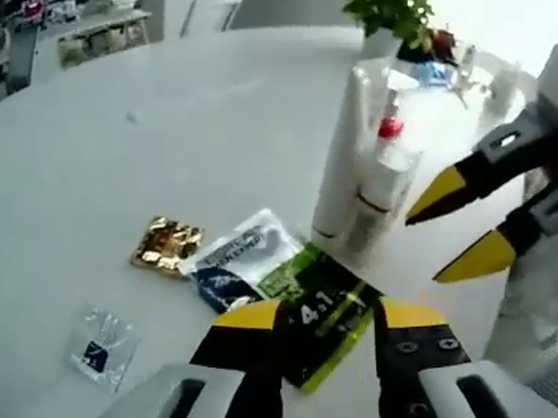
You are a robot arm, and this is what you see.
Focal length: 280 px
> Please compare pixel 351,133 and pixel 516,276 and say which is nearer to the camera. Format: JSON
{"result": "pixel 351,133"}
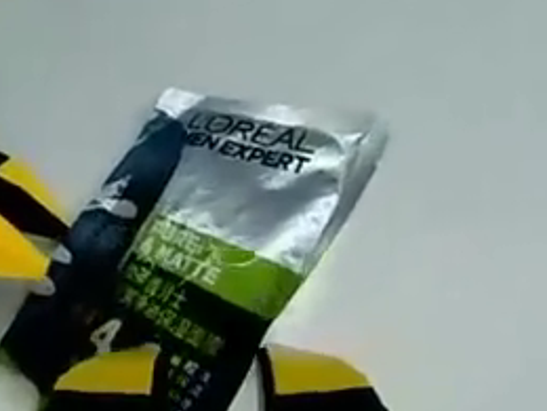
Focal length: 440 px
> Please compare pixel 41,384 and pixel 62,1 and say which is nearer to the camera. Format: JSON
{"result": "pixel 41,384"}
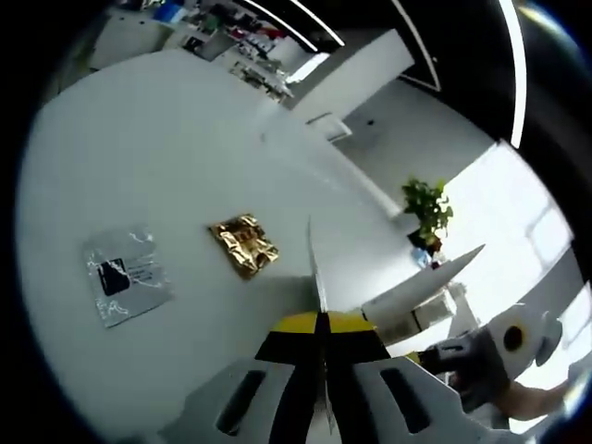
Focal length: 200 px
> Please compare pixel 400,134 and pixel 195,351 and say which is nearer to the camera. Format: JSON
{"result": "pixel 195,351"}
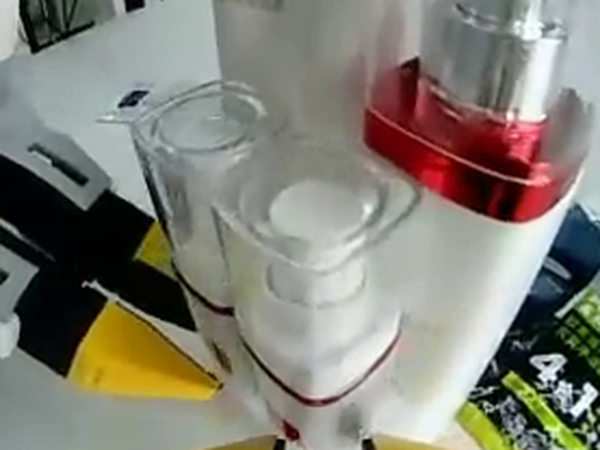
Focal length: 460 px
> Please compare pixel 492,394 and pixel 347,1 and say which is nearer to the camera. Format: JSON
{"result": "pixel 347,1"}
